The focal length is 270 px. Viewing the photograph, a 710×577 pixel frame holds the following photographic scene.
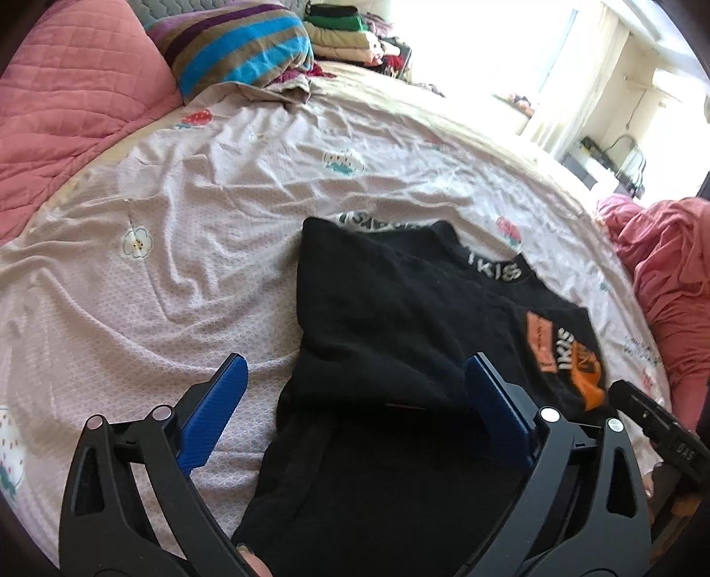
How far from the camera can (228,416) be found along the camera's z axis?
8.9 centimetres

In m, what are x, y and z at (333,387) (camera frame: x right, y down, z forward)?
(-0.011, 0.056, 0.140)

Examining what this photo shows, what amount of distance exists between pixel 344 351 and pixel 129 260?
19.0 cm

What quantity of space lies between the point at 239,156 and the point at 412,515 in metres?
0.38

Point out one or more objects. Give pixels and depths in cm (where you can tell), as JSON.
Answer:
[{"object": "pink quilted pillow", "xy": [75, 102]}, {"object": "small black sweatshirt", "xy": [400, 320], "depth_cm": 18.3}, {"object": "striped blanket", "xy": [240, 49]}, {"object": "pink blanket", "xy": [666, 275]}, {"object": "bed sheet", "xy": [177, 222], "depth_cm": 21.0}]

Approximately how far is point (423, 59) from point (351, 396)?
2840 millimetres

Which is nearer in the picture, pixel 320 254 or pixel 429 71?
pixel 320 254

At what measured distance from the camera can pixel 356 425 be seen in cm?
13.7

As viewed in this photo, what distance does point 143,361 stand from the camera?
0.409ft

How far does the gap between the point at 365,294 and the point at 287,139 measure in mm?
293

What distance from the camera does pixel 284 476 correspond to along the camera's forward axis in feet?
0.34

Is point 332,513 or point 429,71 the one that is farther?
point 429,71

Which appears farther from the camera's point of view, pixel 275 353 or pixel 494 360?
pixel 494 360

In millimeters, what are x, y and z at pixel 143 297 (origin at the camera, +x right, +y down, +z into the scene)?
(-157, 10, 160)

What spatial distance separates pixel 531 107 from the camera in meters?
1.93

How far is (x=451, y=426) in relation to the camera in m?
0.15

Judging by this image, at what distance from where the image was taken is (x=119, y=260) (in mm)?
164

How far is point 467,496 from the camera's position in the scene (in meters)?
0.12
